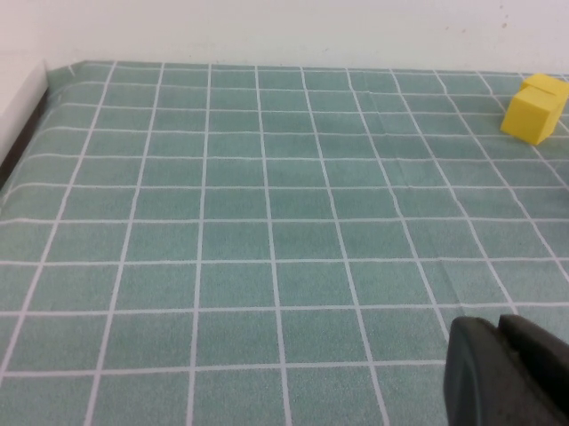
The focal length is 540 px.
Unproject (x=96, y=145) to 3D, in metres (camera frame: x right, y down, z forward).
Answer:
(-0.156, -0.060, 0.447)

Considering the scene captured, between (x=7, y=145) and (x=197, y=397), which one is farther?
(x=7, y=145)

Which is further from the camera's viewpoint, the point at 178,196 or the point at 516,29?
the point at 516,29

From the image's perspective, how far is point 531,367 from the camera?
0.313ft

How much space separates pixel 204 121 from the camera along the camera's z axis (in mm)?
492

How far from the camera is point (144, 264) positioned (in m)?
0.345

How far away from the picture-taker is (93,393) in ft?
0.897

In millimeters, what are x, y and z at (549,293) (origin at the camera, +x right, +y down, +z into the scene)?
(170, 48, 351)

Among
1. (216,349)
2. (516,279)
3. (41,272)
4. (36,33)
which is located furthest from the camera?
(36,33)

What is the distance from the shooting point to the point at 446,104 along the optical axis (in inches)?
21.60

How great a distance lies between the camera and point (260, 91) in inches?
21.40

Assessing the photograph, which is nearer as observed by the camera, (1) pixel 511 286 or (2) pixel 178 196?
(1) pixel 511 286

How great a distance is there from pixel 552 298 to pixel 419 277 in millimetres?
84

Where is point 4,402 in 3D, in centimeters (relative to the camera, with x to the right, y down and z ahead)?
(-13.8, 9.0, 26.6)

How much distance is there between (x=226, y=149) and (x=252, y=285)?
0.159 m

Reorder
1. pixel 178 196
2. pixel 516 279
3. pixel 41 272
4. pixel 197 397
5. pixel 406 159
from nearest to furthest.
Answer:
pixel 197 397
pixel 41 272
pixel 516 279
pixel 178 196
pixel 406 159

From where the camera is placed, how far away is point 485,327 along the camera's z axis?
0.348 ft

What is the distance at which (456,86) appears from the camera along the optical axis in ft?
1.904

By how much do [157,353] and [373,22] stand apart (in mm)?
430

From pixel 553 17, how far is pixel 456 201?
0.306m

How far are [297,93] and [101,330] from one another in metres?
0.328

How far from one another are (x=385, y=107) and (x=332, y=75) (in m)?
0.080

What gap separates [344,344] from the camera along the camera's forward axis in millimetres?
308
